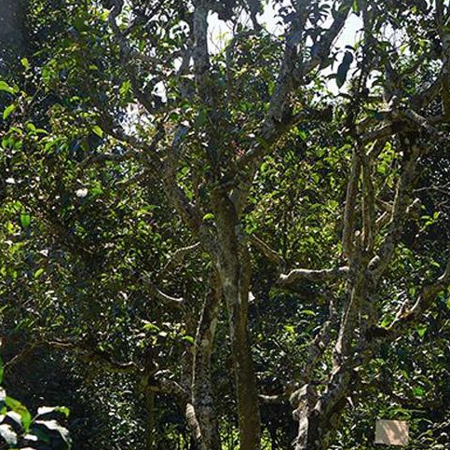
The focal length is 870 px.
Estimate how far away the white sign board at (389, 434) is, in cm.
587.1
